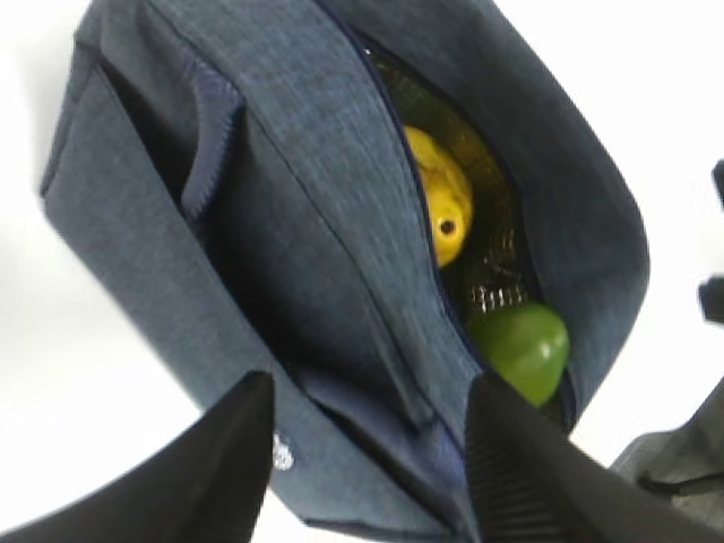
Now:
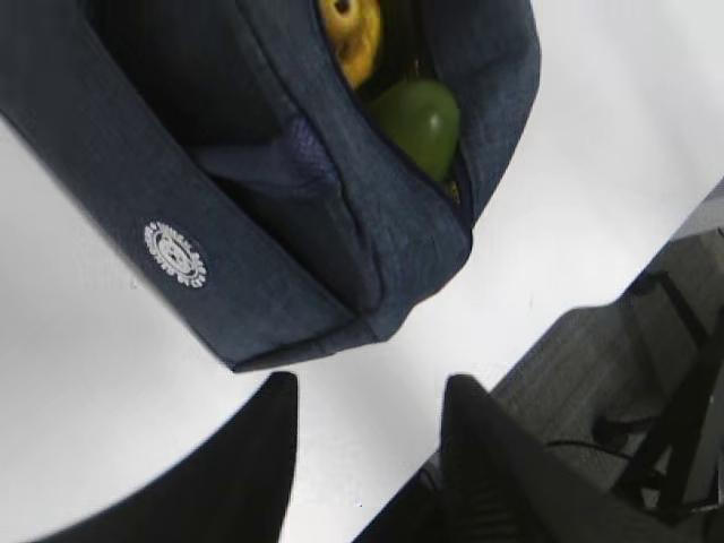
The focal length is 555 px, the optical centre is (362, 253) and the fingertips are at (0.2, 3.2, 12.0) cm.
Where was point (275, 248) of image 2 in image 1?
[372, 468]
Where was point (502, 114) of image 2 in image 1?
[610, 330]
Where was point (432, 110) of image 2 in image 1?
[542, 339]
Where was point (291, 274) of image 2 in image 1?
[387, 492]
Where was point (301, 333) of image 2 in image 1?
[386, 524]
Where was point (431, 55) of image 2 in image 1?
[533, 265]
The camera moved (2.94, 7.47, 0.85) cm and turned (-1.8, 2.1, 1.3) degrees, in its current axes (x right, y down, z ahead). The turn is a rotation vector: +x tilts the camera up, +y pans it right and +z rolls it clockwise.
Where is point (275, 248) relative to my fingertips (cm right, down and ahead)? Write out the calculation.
Same point in image 1: (372, 468)
Lens distortion: small
With the camera's turn undone = (372, 468) rotated by (1.8, -2.1, -1.3) degrees = (356, 448)
Shift in y = 448 - 248 = 200 px
Pixels from centre = 448 - 253 = 195 px
Depth = (focal length * move down - pixels from centre * move ahead) / shift = (555 * 7.47 - 195 * 0.85) / 200 = (4145.85 - 165.75) / 200 = 3980.1 / 200 = 19.9 cm
Right of the camera = (x - centre x) * depth / focal length = (275 - 362) * 19.9 / 555 = -3.1 cm
Down from the camera = (y - centre y) * depth / focal length = (248 - 253) * 19.9 / 555 = -0.2 cm
Offset = (right, down, depth) - fingertips = (-3.1, -0.2, 19.9) - (0.2, 3.2, 12.0) = (-3.3, -3.4, 7.9) cm
Between the fingers? no
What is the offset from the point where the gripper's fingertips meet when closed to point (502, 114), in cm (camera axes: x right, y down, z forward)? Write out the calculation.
Same point in image 1: (610, 330)
Lens distortion: small
With the camera's turn undone = (610, 330) rotated by (1.8, -2.1, -1.3) degrees = (587, 306)
Shift in y = 306 - 114 = 192 px
Pixels from centre = 306 - 253 = 53 px
Depth = (focal length * move down - pixels from centre * move ahead) / shift = (555 * 7.47 - 53 * 0.85) / 192 = (4145.85 - 45.05) / 192 = 4100.8 / 192 = 21.4 cm
Right of the camera = (x - centre x) * depth / focal length = (502 - 362) * 21.4 / 555 = 5.4 cm
Down from the camera = (y - centre y) * depth / focal length = (114 - 253) * 21.4 / 555 = -5.4 cm
Offset = (right, down, depth) - fingertips = (5.4, -5.4, 21.4) - (0.2, 3.2, 12.0) = (5.2, -8.6, 9.4) cm
Between the fingers? no
